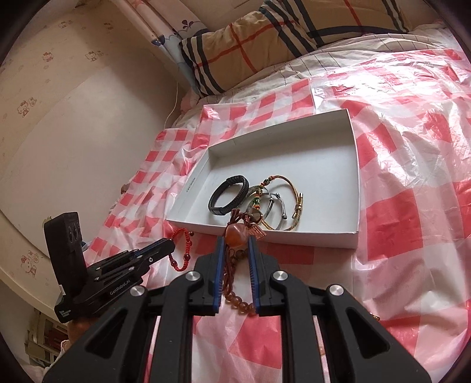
<question>How does the white shallow tray located at (313, 150) compare with the orange stone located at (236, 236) in distance from the camera? Answer farther or closer.</question>
<answer>farther</answer>
<question>Moving the orange stone toward the white shallow tray located at (313, 150): up or down, as seen in the picture?</question>
<answer>up</answer>
<question>In terms of the image's left and right, which way does the orange stone go to reach the white shallow tray located at (313, 150)?</question>
<answer>right</answer>
<question>Is a finger opening of 7 millimetres too small for the orange stone? Reply YES or NO.</question>
<answer>YES</answer>
